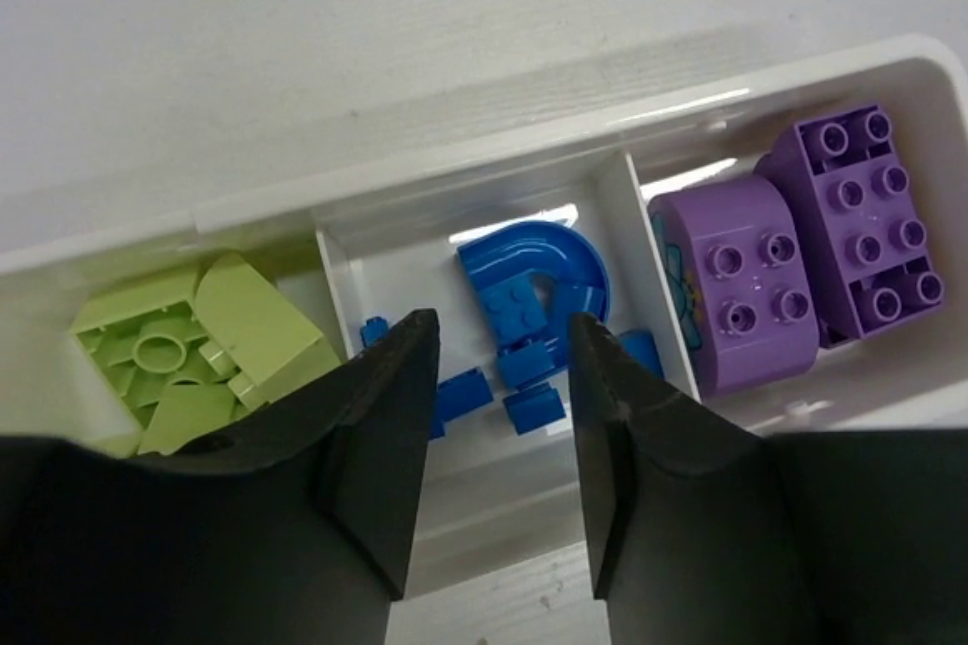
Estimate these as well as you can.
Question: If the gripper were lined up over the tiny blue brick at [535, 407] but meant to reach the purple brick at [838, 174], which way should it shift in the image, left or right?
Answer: Right

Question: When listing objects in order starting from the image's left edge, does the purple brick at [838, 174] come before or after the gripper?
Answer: After

